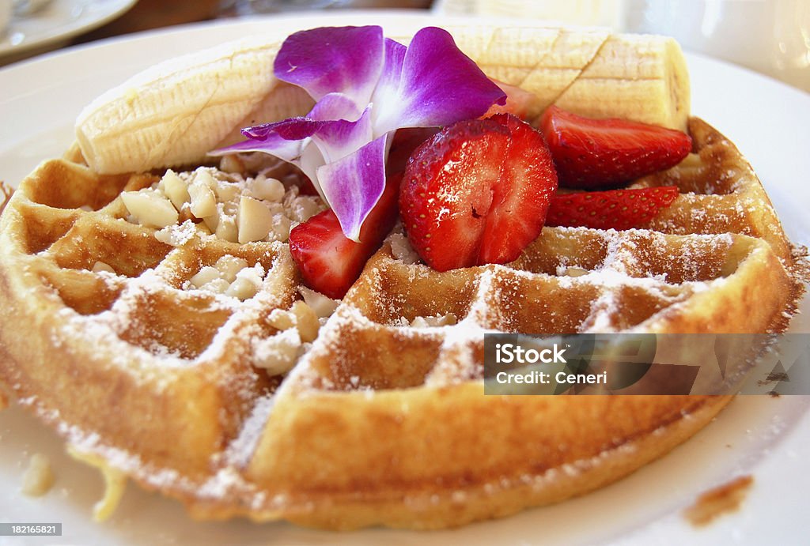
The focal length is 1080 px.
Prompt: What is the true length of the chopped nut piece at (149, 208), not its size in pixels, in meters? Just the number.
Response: 0.014

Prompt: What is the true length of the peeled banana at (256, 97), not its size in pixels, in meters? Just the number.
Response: 0.150

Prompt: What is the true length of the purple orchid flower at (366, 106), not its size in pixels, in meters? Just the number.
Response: 0.060

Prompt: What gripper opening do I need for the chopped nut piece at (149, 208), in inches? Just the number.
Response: 0.3

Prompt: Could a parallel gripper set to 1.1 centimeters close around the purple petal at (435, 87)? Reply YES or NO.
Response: NO

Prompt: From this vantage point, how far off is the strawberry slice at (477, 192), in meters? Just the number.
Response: 0.222

